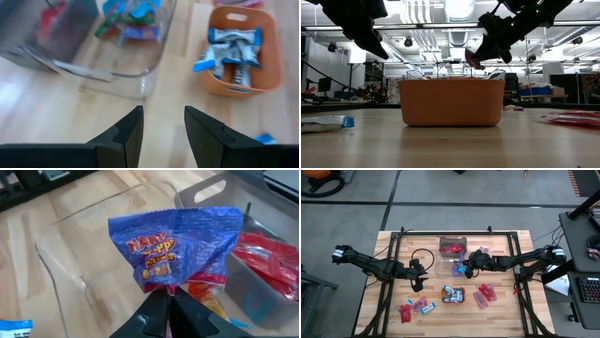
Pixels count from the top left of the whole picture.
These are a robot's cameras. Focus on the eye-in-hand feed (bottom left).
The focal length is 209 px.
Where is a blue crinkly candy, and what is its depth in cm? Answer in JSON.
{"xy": [174, 250], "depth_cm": 9.9}
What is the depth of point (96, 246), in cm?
35.3
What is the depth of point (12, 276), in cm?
34.1
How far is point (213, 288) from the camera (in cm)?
10.5
